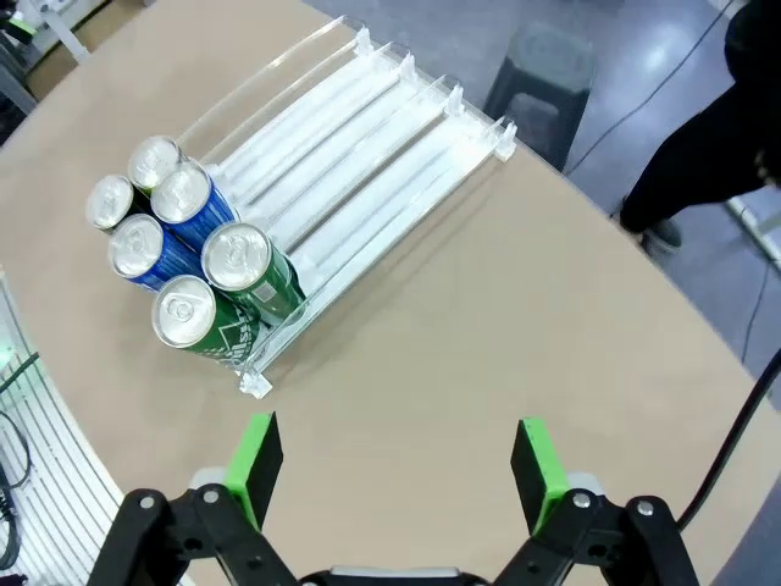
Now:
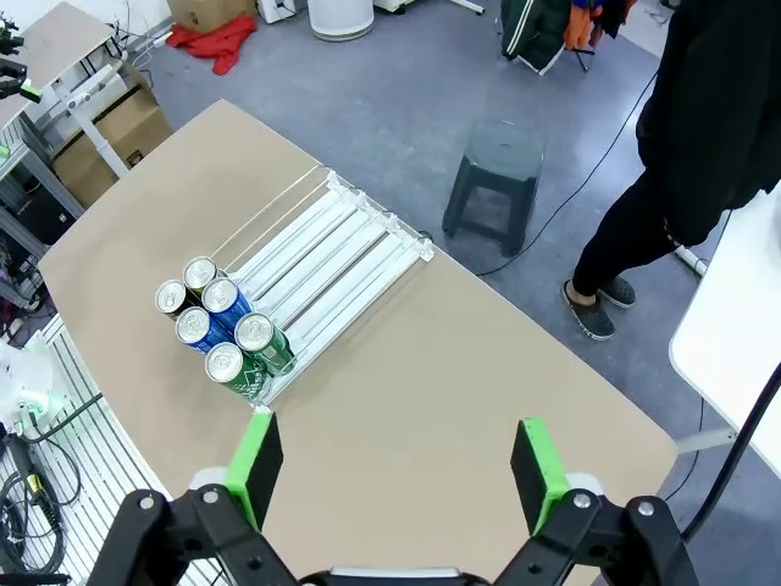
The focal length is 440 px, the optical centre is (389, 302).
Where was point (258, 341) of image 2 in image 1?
[243, 272]
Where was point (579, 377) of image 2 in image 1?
[704, 342]
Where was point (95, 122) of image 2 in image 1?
[76, 30]
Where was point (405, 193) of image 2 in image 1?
hidden
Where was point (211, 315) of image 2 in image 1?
[167, 229]
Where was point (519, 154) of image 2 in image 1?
[571, 62]
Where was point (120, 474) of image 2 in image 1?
[73, 451]
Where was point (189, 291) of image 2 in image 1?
[139, 191]
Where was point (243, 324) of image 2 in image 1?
[218, 242]
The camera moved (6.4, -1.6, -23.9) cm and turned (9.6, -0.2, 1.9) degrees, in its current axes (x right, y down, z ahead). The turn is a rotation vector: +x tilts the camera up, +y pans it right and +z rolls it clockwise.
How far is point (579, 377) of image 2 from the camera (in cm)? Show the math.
In image 1: (704, 342)
Lens distortion: too large to triangulate
Depth: about 62.6 cm
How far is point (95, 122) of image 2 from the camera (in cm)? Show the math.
In image 1: (76, 30)
Lens distortion: too large to triangulate
Depth: about 167.5 cm
